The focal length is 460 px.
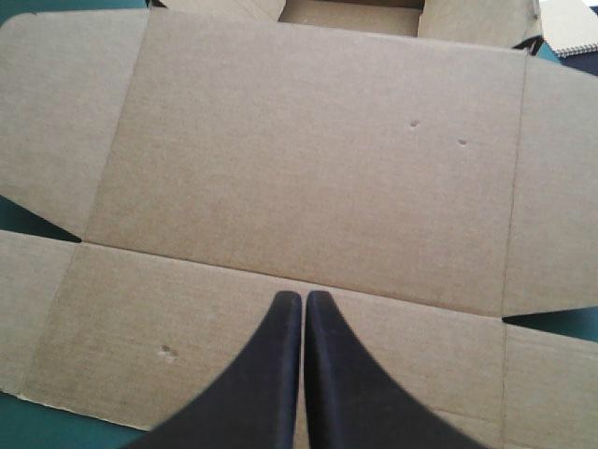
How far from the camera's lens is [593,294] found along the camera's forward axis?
0.935ft

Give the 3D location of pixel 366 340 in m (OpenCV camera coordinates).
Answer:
(0.041, 0.083, 0.280)

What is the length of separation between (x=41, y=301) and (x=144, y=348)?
0.276 ft

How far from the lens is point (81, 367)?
0.28m

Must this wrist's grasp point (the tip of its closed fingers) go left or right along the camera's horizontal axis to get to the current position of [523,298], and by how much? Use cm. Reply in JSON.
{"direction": "right", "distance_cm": 13.7}

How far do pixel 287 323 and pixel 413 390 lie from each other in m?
0.20

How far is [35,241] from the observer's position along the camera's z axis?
1.089 ft

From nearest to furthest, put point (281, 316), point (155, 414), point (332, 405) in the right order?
1. point (332, 405)
2. point (281, 316)
3. point (155, 414)

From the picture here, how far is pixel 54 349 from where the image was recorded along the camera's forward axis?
287 mm

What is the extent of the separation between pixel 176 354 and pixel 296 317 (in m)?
0.20

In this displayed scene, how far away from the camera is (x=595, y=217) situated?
0.30 m

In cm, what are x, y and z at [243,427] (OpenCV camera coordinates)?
(-0.7, 3.1, 6.3)

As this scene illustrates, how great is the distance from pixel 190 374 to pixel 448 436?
24.0 cm

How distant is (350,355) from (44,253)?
0.31 m

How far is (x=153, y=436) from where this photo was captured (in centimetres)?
6.0

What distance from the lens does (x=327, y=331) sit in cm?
9.5

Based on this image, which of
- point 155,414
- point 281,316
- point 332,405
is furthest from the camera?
point 155,414

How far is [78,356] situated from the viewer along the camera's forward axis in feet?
0.93

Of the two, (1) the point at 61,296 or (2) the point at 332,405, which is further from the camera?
(1) the point at 61,296

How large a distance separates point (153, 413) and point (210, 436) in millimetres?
236

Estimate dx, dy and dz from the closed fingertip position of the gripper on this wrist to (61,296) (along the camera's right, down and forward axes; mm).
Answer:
(-160, 30, 189)

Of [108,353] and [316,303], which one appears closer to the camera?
[316,303]

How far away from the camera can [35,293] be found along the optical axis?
31.4cm

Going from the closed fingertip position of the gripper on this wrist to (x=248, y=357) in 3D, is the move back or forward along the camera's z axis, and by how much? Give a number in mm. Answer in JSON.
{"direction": "back", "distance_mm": 37}

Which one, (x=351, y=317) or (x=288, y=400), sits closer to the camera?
(x=288, y=400)

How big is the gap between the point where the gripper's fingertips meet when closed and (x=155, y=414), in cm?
18.9

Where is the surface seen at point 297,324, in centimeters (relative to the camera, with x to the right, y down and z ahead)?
(0.0, 2.6, 9.9)
